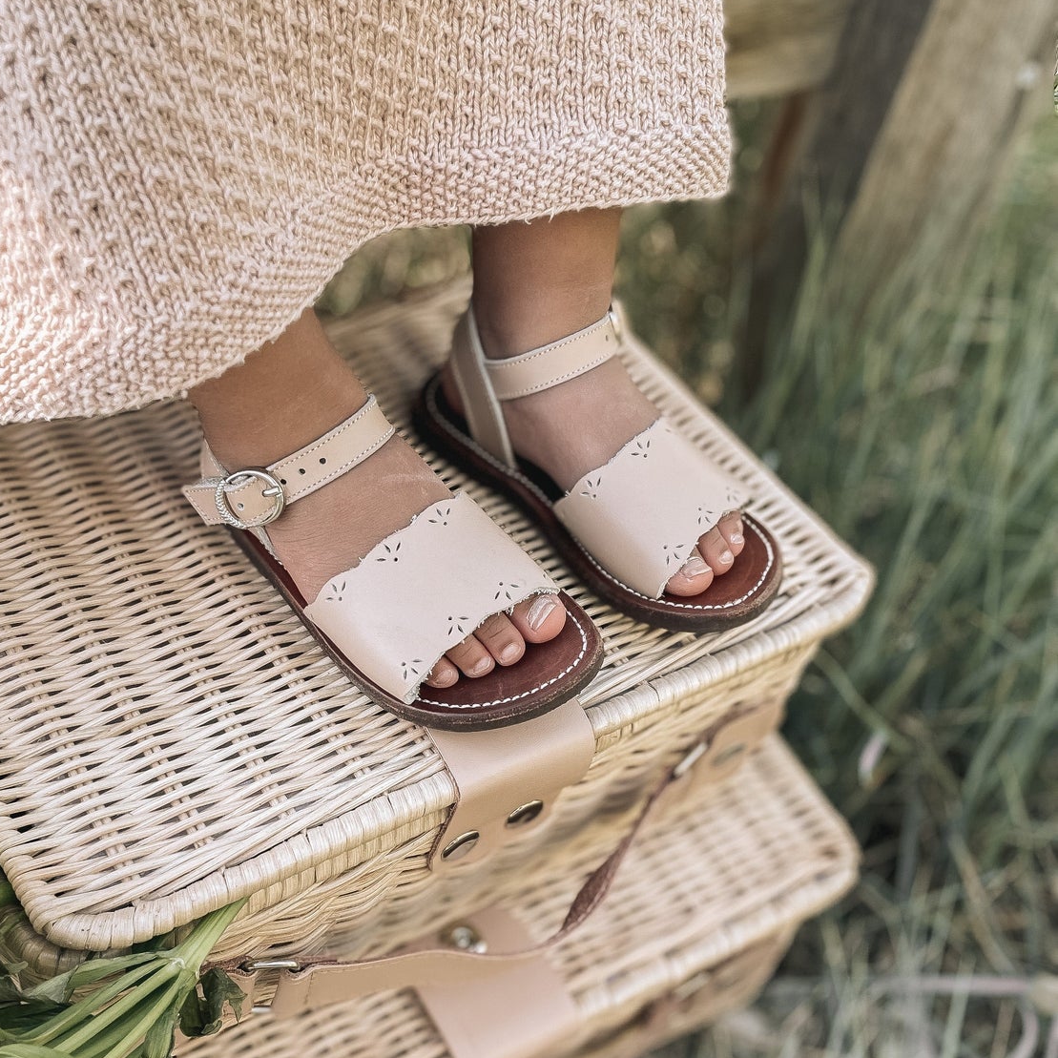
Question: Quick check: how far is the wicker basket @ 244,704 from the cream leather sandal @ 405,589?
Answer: 7.2 centimetres

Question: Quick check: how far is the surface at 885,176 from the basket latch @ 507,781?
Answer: 49.1 centimetres

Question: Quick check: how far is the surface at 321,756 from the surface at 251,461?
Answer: 11.5 centimetres

